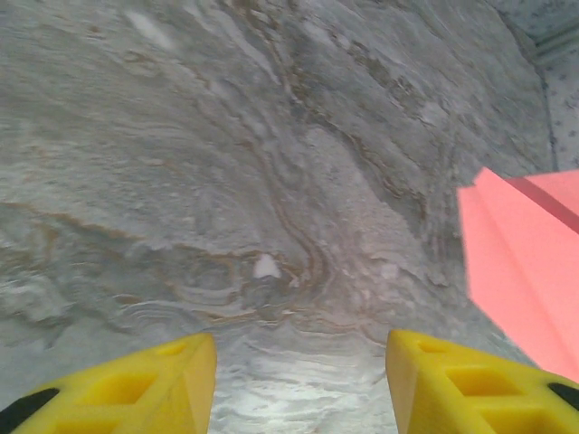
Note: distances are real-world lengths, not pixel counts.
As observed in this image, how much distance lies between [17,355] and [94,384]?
0.487 feet

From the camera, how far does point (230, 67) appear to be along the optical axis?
0.872 ft

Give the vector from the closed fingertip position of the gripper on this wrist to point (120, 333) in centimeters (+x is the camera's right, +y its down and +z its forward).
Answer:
(-9.9, 3.0, 10.6)

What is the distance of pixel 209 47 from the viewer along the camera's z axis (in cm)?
25.8

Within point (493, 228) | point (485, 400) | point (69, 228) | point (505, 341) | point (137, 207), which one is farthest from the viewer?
point (505, 341)

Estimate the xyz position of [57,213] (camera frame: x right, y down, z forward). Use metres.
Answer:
(-0.127, -0.002, 0.189)

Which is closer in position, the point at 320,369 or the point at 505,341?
the point at 320,369

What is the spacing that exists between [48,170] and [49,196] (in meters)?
0.015

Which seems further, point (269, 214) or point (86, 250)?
point (269, 214)

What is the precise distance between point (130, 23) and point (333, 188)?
0.190m

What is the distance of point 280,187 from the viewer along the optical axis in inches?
10.85

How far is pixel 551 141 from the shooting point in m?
0.634

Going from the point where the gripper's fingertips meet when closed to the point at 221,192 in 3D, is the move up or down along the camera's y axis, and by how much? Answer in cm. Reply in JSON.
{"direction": "up", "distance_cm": 5.3}

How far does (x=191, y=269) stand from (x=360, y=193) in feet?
0.557

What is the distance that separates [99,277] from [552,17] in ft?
2.684

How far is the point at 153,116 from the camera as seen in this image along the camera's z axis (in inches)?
8.94

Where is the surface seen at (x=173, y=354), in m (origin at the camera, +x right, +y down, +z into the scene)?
(-0.027, 0.030, 0.078)

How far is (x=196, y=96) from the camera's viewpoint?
0.247 metres

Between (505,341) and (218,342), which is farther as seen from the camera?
(505,341)

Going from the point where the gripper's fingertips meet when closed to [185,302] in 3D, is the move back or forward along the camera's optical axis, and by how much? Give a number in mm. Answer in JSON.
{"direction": "forward", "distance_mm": 129}

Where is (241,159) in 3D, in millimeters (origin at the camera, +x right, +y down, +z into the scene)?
(-39, -42, 260)

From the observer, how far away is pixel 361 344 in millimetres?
300

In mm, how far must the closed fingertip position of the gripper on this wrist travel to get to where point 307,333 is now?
185

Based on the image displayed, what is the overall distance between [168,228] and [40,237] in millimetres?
67

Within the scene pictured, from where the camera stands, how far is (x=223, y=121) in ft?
0.839

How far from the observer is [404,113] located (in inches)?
15.09

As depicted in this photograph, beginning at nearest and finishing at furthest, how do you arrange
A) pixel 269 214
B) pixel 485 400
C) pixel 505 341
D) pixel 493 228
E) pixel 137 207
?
pixel 485 400
pixel 137 207
pixel 269 214
pixel 493 228
pixel 505 341
